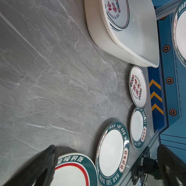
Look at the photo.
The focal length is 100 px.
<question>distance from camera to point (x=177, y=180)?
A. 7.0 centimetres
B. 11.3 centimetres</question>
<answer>A</answer>
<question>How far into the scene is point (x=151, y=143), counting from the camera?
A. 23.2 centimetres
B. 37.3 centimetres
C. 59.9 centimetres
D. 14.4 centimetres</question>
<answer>C</answer>
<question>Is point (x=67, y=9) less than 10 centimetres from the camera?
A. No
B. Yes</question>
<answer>A</answer>
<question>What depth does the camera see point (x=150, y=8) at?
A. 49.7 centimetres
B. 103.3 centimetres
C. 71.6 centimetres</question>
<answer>A</answer>
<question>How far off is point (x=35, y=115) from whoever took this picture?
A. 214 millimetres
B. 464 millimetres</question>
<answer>A</answer>
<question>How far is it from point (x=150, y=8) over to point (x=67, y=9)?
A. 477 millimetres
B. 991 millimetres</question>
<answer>A</answer>
